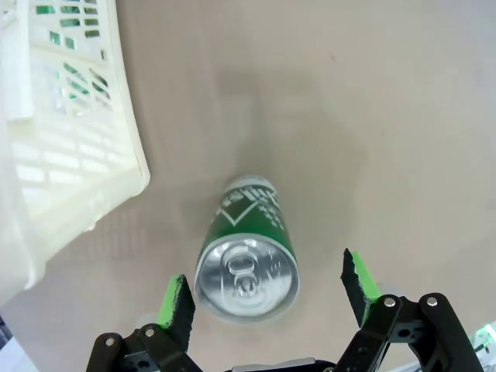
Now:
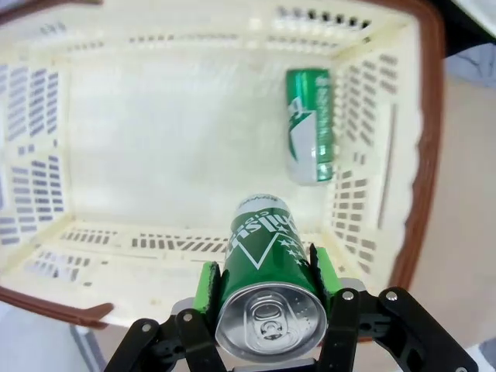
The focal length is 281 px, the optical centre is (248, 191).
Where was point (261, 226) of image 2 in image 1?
moved
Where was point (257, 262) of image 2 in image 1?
moved
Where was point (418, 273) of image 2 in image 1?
[362, 212]
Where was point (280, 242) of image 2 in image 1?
moved
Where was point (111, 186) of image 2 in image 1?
out of view
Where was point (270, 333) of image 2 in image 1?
moved
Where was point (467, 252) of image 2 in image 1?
[452, 158]
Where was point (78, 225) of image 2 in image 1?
out of view
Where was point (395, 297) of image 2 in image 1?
on the gripper
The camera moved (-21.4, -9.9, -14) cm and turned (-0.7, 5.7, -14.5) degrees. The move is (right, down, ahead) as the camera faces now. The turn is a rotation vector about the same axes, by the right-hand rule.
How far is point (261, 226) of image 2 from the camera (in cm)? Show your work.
In image 1: it moved, so can't triangulate
Estimated depth ≈ 16.0 cm
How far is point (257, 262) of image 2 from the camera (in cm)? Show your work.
In image 1: it moved, so can't triangulate
Estimated depth ≈ 12.6 cm
